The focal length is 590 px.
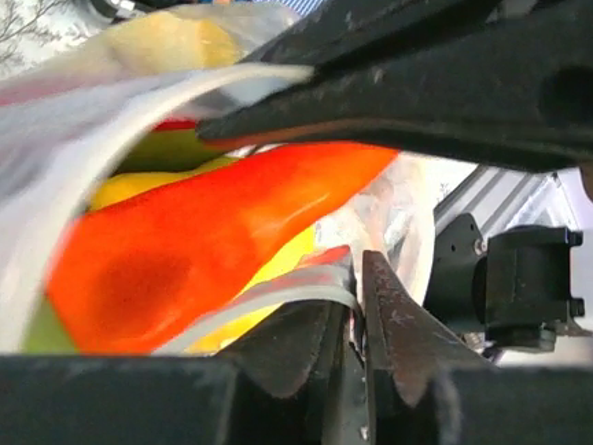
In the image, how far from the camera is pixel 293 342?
3.51 inches

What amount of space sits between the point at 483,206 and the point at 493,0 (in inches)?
21.60

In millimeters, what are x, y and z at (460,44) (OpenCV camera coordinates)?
(22, -24, 75)

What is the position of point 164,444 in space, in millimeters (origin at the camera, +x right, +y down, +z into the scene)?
(-7, 12, 34)

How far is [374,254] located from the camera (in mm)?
139

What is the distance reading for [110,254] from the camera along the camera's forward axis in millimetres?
145

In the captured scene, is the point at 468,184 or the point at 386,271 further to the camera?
the point at 468,184

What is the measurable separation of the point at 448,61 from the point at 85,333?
105 mm

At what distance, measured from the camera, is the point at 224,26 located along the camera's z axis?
0.17 metres

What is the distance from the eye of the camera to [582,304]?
37.0 centimetres

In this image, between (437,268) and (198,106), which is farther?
(437,268)

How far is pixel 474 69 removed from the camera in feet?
0.24

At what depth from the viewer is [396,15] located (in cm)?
8.2

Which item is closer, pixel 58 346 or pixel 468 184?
pixel 58 346

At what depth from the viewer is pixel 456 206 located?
565 mm

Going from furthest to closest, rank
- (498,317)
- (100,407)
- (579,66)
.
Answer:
1. (498,317)
2. (579,66)
3. (100,407)

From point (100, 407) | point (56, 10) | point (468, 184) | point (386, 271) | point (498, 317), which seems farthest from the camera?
point (468, 184)

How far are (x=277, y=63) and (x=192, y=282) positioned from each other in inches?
2.58

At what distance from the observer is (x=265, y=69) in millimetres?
97

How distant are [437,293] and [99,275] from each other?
366mm

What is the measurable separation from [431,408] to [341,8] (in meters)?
0.07

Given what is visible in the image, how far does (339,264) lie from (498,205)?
52.4 cm

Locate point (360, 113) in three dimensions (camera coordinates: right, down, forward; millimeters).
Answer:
(10, -17, 89)
